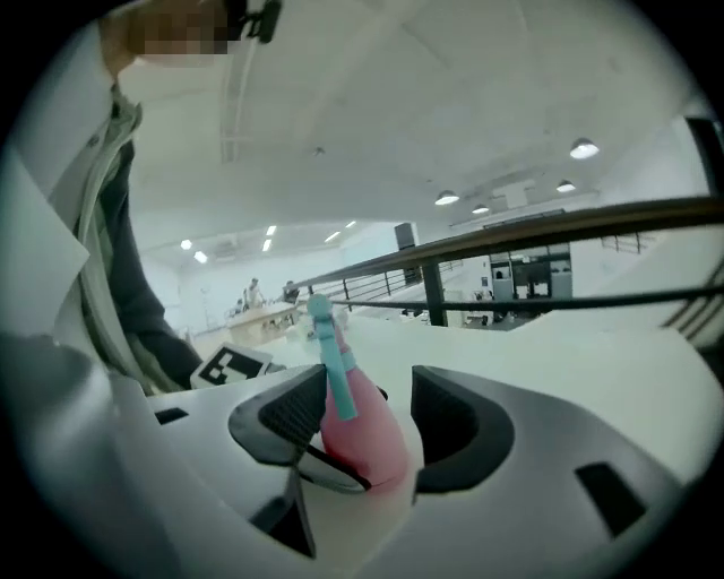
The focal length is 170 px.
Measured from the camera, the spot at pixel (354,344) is 0.51 metres away.
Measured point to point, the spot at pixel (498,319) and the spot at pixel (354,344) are 3.42 metres apart.
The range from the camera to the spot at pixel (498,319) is 2.71 metres.
